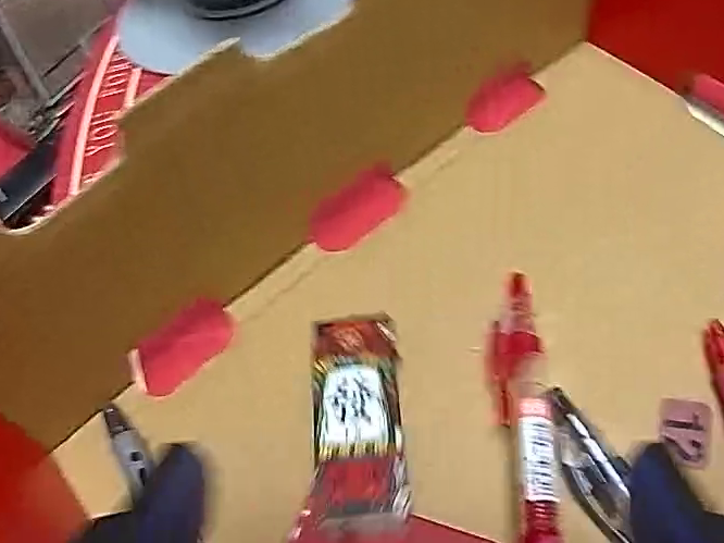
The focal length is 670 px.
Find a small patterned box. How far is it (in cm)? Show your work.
Pixel: (359, 431)
Edges: (313, 428), (402, 420)
Size in the image = sqrt((402 - 313)^2 + (428 - 420)^2) = 89 px
True size ≈ 2.4 cm
Depth = focal length * true size / size in the image = 670 * 2.4 / 89 = 18.1 cm
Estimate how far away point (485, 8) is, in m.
0.224
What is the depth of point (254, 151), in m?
0.191
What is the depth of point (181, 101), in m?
0.161
